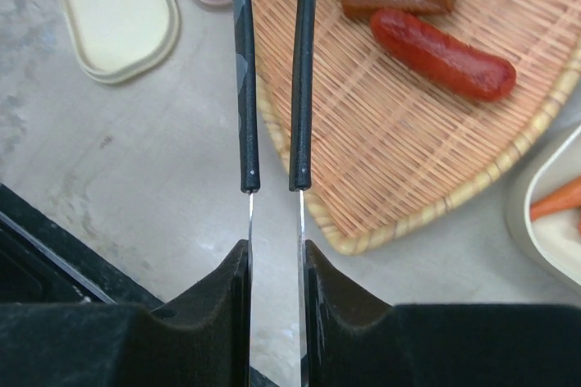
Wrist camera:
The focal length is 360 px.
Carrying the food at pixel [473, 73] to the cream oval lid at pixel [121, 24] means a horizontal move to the left in the frame.
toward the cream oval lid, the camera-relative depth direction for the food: farther
